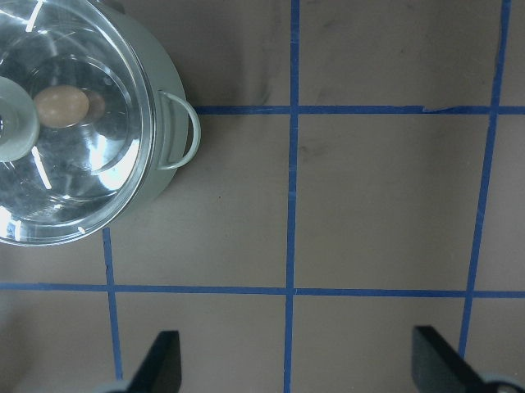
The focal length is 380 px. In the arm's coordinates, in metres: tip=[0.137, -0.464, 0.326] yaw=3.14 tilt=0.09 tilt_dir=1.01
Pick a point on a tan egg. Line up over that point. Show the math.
Tan egg: at (62, 106)
Spot straight below the gripper: (286, 198)
Offset right in the image: about -0.234 m
Offset up in the image: about 0.116 m
Image right, in the arm's axes = (cos(yaw), sin(yaw)) = (cos(3.14), sin(3.14)) = (-1.000, 0.002)
Image up, in the arm's axes = (-sin(yaw), cos(yaw)) = (-0.002, -1.000)
Move = offset right * image right + offset up * image up = -0.234 * (-1.000, 0.002) + 0.116 * (-0.002, -1.000) = (0.234, -0.116) m
Target = tip + move = (0.137, -0.464) + (0.234, -0.116) = (0.371, -0.580) m
Length of the move = sqrt(0.234^2 + (-0.116)^2) = 0.261 m
Lined up to begin with (within 0.02 m)? 0.261 >= 0.02, so no
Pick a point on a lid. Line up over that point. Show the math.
Lid: at (77, 119)
Spot straight below the gripper: (286, 198)
Offset right in the image: about -0.224 m
Offset up in the image: about 0.103 m
Image right, in the arm's axes = (cos(yaw), sin(yaw)) = (cos(3.14), sin(3.14)) = (-1.000, 0.002)
Image up, in the arm's axes = (-sin(yaw), cos(yaw)) = (-0.002, -1.000)
Move = offset right * image right + offset up * image up = -0.224 * (-1.000, 0.002) + 0.103 * (-0.002, -1.000) = (0.224, -0.103) m
Target = tip + move = (0.137, -0.464) + (0.224, -0.103) = (0.361, -0.567) m
Length of the move = sqrt(0.224^2 + (-0.103)^2) = 0.247 m
Lined up to begin with (within 0.02 m)? 0.247 >= 0.02, so no
